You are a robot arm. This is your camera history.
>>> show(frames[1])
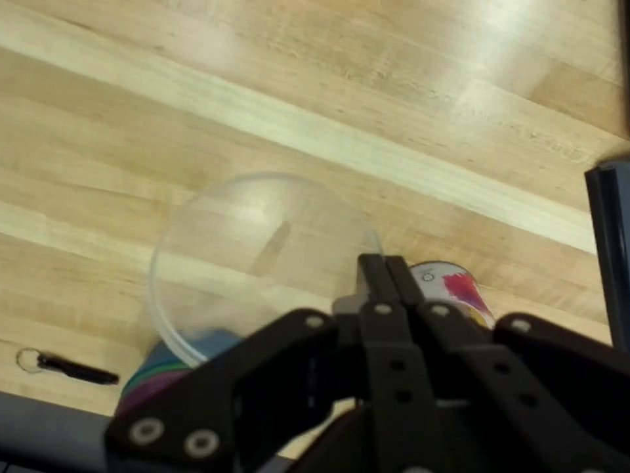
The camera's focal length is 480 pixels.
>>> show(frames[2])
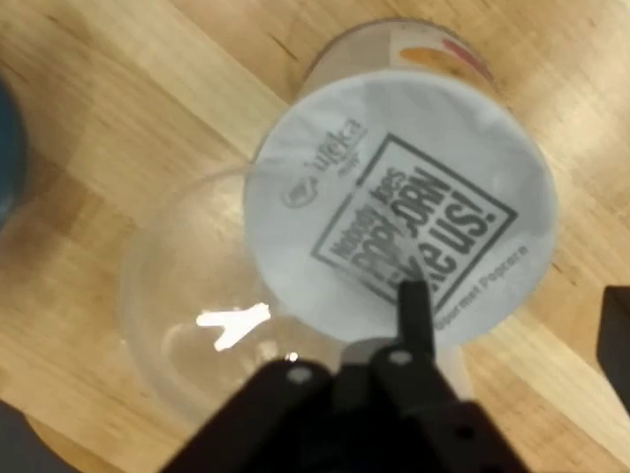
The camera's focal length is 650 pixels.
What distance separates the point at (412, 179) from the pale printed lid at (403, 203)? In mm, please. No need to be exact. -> The distance is about 7 millimetres.
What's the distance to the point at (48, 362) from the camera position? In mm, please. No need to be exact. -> Maybe 316 millimetres.
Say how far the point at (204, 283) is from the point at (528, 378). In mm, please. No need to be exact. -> Best guess: 149 millimetres.
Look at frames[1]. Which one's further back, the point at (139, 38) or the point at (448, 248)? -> The point at (448, 248) sits farther back.
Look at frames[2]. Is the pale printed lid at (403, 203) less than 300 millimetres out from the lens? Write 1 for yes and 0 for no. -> 1
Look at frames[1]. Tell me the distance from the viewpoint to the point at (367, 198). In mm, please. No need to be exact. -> The point at (367, 198) sits about 326 millimetres away.
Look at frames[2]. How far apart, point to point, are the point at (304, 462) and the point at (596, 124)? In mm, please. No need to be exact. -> 178 millimetres or so.
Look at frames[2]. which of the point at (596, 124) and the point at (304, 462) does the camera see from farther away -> That's the point at (596, 124).
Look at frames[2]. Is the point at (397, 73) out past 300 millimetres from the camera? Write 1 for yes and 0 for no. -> 0
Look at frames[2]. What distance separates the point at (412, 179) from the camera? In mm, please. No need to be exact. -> Close to 151 millimetres.
